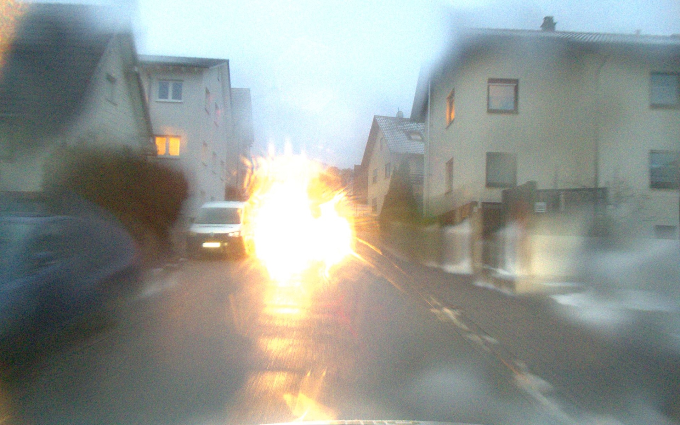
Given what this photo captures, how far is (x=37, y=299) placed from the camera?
18.1 ft

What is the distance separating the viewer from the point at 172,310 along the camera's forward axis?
911 cm

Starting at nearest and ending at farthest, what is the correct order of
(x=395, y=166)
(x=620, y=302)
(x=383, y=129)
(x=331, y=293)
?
1. (x=620, y=302)
2. (x=331, y=293)
3. (x=395, y=166)
4. (x=383, y=129)

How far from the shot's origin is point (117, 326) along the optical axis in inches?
297

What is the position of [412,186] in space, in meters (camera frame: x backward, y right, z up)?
(-51.28, 6.01, 1.96)

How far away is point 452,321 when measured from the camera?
8074 millimetres

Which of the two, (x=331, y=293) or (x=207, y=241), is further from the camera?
(x=207, y=241)

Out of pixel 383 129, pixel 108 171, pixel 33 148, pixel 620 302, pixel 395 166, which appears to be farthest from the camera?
pixel 383 129

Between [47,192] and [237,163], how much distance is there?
143ft

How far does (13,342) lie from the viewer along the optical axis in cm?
510

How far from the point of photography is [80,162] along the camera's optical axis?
1613 centimetres

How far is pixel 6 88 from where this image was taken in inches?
731

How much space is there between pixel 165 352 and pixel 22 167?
14282mm

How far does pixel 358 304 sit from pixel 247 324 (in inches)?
86.8

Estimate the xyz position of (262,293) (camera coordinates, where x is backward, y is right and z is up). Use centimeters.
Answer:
(-1083, -158, -153)

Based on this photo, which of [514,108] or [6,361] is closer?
[6,361]

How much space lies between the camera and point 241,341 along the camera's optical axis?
22.2ft

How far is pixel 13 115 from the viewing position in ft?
58.1

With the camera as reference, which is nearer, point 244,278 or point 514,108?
point 244,278

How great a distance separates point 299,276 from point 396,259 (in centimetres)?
466

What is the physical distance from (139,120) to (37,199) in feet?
23.0

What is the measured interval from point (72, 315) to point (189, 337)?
141 centimetres

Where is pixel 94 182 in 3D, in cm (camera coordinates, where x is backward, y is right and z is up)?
(-1618, -709, 73)
